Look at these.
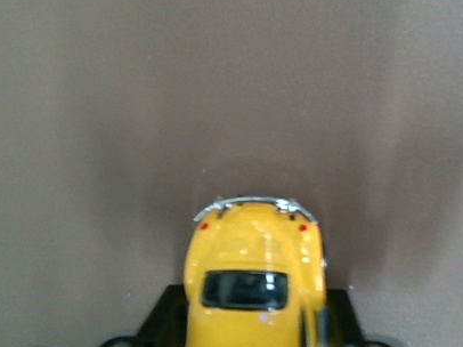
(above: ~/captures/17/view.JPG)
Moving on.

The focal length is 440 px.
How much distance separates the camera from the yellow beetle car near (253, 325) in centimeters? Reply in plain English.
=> In this image, the depth of the yellow beetle car near (253, 325) is roughly 13.0 centimeters.
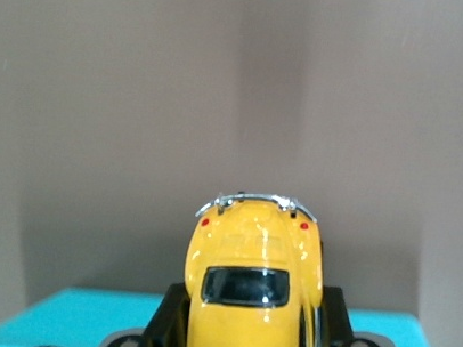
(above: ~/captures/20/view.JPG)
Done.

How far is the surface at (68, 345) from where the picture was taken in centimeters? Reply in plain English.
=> Measured from the camera, the surface at (68, 345) is 29.3 centimeters away.
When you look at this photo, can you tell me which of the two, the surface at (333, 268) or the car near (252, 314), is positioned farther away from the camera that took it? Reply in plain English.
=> In terms of distance to the camera, between the surface at (333, 268) and the car near (252, 314) the larger belongs to the surface at (333, 268).
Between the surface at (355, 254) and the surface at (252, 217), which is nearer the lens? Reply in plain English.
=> Between the surface at (252, 217) and the surface at (355, 254), the one that comes first in depth is the surface at (252, 217).
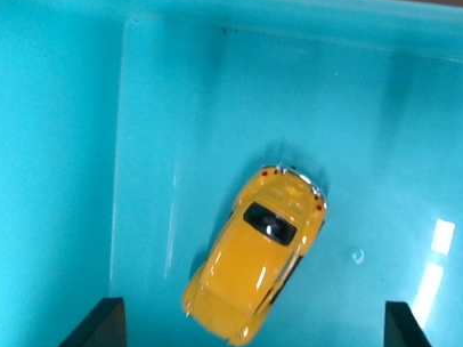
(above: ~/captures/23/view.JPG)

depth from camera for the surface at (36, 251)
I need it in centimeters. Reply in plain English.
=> The depth of the surface at (36, 251) is 23.8 centimeters.
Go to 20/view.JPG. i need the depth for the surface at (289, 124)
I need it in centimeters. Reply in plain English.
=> From where the picture was taken, the surface at (289, 124) is about 32.1 centimeters away.
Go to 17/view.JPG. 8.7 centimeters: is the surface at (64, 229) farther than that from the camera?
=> Yep
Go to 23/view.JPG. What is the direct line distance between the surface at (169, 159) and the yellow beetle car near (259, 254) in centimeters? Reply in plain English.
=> From the surface at (169, 159) to the yellow beetle car near (259, 254) it is 8.3 centimeters.
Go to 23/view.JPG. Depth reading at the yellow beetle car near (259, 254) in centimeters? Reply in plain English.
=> Relative to the camera, the yellow beetle car near (259, 254) sits at a depth of 21.8 centimeters.
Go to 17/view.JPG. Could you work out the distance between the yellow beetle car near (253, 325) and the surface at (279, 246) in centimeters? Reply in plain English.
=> The real-world distance between the yellow beetle car near (253, 325) and the surface at (279, 246) is approximately 2.4 centimeters.
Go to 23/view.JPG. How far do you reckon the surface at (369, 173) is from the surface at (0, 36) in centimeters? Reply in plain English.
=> Measured in 3D, the distance from the surface at (369, 173) to the surface at (0, 36) is 17.8 centimeters.
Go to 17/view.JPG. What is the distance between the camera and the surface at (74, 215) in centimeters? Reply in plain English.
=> The surface at (74, 215) lies at roughly 17.4 centimeters from the camera.
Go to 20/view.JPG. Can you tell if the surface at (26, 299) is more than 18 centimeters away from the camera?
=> Yep
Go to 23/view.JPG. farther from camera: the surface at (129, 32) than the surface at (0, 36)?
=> Yep
